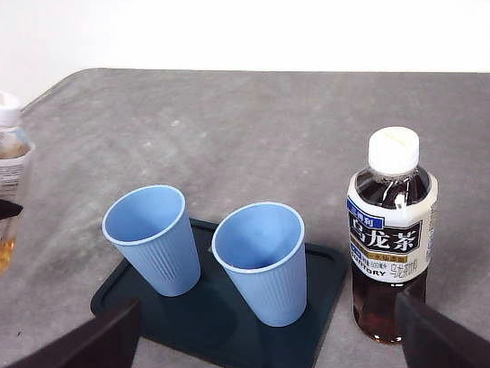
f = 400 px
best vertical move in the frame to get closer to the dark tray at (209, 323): down
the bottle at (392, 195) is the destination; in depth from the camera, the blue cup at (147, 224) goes closer
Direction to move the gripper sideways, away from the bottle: left.
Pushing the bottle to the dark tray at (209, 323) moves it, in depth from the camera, farther
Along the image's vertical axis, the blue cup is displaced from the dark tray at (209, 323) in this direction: up.
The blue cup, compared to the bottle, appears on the left side in the image.
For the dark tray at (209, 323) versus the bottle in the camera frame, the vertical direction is down.
